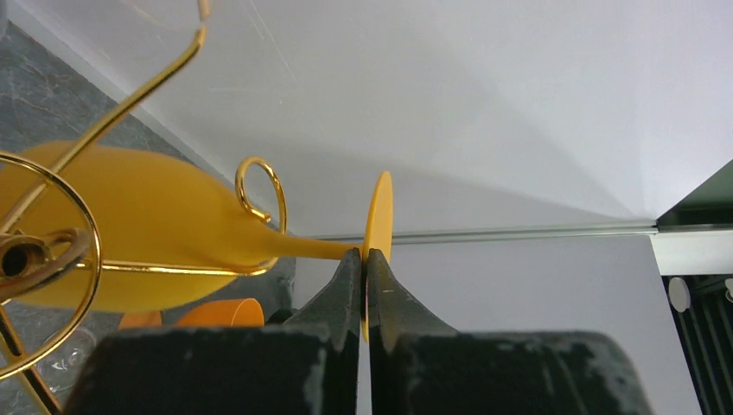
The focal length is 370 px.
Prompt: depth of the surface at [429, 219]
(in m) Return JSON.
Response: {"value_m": 0.947}

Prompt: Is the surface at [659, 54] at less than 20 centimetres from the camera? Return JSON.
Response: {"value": false}

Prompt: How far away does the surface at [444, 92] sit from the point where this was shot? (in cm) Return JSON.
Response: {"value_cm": 52.7}

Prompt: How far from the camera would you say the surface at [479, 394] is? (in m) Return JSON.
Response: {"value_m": 0.030}

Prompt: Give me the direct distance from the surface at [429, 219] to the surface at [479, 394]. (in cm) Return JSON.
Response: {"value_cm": 92.6}

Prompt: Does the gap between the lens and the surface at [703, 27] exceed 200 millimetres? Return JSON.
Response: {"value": true}

